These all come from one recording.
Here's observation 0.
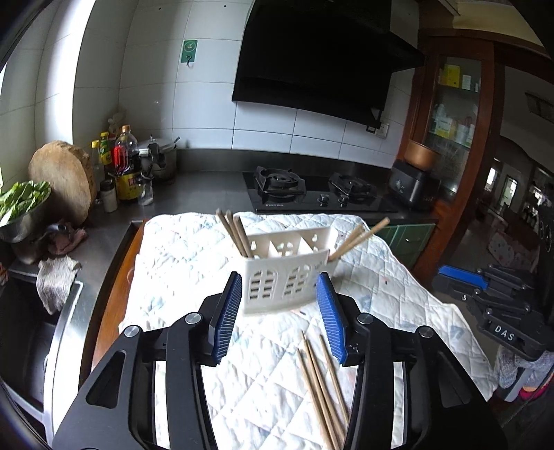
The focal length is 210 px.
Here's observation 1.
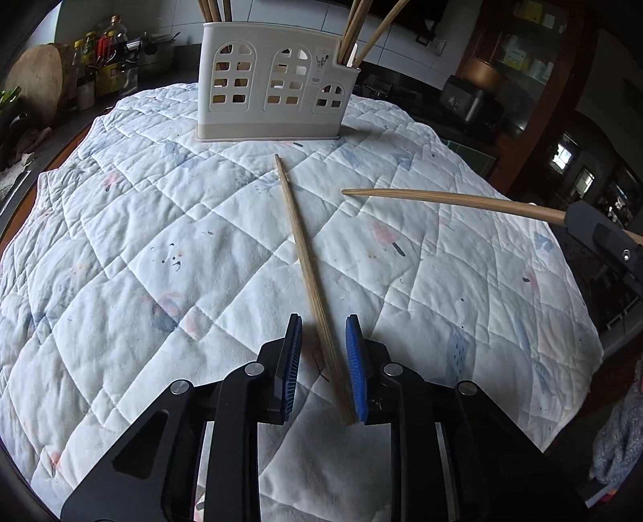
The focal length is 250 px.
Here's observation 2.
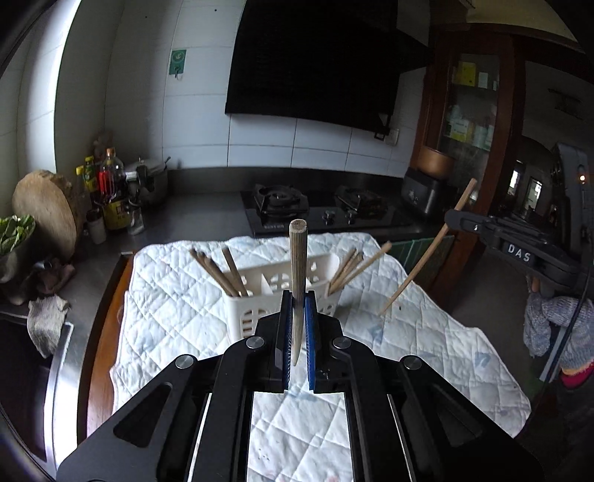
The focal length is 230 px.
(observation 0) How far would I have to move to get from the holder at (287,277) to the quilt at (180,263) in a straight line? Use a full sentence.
As the crow flies, the holder at (287,277) to the quilt at (180,263) is 264 mm.
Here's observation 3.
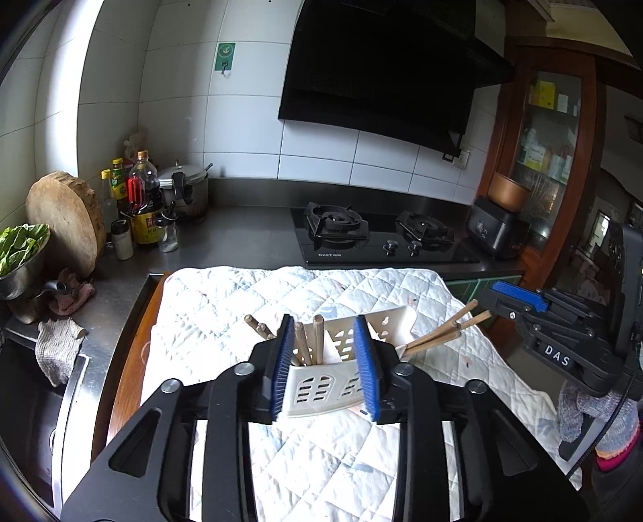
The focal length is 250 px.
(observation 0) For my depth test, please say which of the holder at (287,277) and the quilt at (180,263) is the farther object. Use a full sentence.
From the camera's viewpoint, the farther of the holder at (287,277) and the quilt at (180,263) is the quilt.
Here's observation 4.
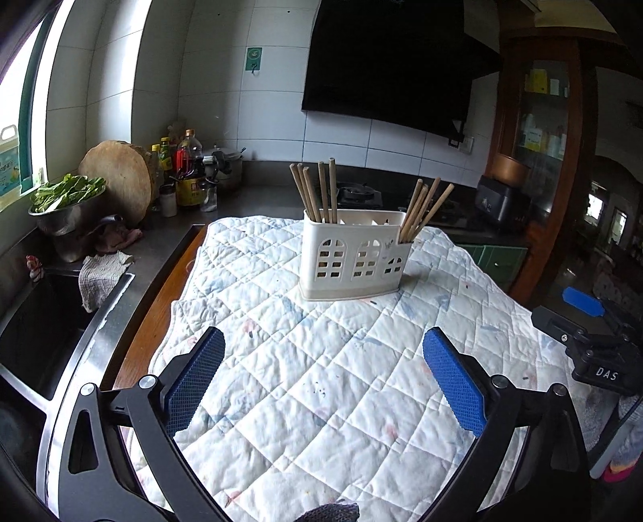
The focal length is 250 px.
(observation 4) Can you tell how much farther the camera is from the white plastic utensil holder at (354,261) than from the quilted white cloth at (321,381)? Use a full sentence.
Relative to the quilted white cloth at (321,381), the white plastic utensil holder at (354,261) is further back by 113 mm.
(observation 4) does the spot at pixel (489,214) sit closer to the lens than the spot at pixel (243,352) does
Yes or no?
No
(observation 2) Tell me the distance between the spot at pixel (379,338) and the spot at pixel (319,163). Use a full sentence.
The spot at pixel (379,338) and the spot at pixel (319,163) are 999 mm apart.
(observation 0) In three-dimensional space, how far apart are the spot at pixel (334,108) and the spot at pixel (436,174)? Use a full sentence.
The 3D distance between the spot at pixel (334,108) and the spot at pixel (436,174) comes to 779 mm.
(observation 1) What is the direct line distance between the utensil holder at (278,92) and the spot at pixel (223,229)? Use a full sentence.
Measured point to point, the utensil holder at (278,92) and the spot at pixel (223,229) are 176 mm apart.
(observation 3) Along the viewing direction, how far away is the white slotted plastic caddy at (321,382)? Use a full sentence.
The camera sees the white slotted plastic caddy at (321,382) at a depth of 258 mm.
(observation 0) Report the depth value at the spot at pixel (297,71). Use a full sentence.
The estimated depth of the spot at pixel (297,71) from the camera is 851 mm.
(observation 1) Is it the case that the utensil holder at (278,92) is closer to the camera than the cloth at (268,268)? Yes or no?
No
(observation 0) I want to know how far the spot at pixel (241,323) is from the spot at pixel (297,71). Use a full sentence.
The spot at pixel (241,323) and the spot at pixel (297,71) sit about 1064 mm from each other.
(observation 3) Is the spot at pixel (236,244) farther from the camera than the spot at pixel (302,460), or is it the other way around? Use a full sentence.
Depth comparison of the spot at pixel (236,244) and the spot at pixel (302,460): the farther is the spot at pixel (236,244).
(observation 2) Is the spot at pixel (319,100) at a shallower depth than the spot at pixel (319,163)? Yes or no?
Yes
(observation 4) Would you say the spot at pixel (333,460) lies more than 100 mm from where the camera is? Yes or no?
Yes
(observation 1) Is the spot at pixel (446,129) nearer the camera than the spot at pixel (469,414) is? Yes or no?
No
